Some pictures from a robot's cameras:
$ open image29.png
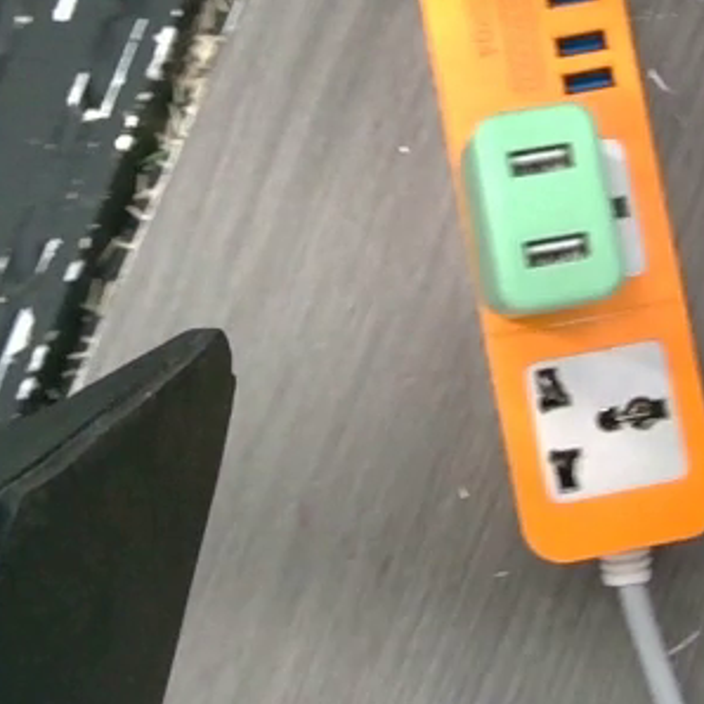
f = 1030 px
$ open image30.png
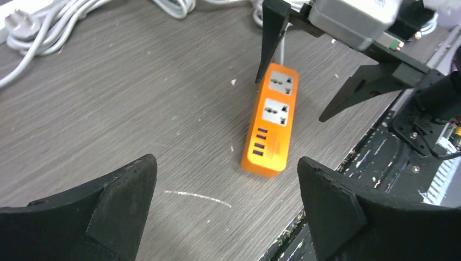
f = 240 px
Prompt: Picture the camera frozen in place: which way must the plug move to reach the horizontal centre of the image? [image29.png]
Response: left

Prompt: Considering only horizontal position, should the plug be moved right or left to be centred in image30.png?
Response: right

